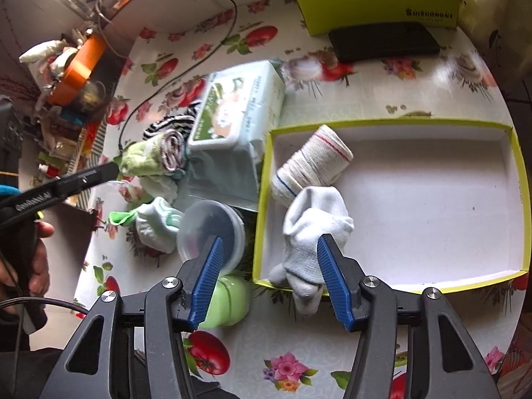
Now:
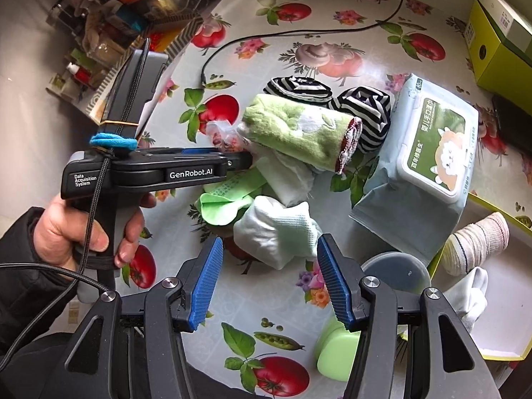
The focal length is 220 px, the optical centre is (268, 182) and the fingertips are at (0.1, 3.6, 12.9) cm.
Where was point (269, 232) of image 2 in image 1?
[144, 223]
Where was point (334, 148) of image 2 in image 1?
[159, 157]
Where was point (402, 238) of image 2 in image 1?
[226, 194]
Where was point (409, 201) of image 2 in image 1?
[209, 163]
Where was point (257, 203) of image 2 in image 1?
[137, 209]
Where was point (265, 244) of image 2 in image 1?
[146, 233]
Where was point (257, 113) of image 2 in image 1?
[127, 158]
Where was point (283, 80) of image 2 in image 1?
[149, 127]
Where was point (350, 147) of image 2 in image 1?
[174, 150]
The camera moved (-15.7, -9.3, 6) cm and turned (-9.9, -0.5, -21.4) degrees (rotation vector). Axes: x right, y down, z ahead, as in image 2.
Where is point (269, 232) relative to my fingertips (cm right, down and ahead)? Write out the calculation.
Match in image 1: (144, 223)
Lens distortion: too large to triangulate
Depth by eye ≈ 18.8 cm
Right of the camera = (x − centre x) × depth ÷ focal length = (269 − 268) × 18.8 ÷ 220 = 0.1 cm
Down from the camera = (y − centre y) × depth ÷ focal length = (232 − 182) × 18.8 ÷ 220 = 4.3 cm
From the fingertips = (right, down, depth) − fingertips = (0.1, 4.3, 18.8) − (0.1, 3.6, 12.9) = (0.0, 0.7, 5.9) cm
Between the fingers? no
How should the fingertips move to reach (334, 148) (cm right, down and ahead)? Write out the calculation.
Match in image 1: (159, 157)
Lens distortion: too large to triangulate
Depth by eye ≈ 17.4 cm
Right of the camera ≈ 5.4 cm
Down from the camera ≈ -2.8 cm
From the fingertips = (right, down, depth) − fingertips = (5.4, -2.8, 17.4) − (0.1, 3.6, 12.9) = (5.3, -6.4, 4.5) cm
Between the fingers? no
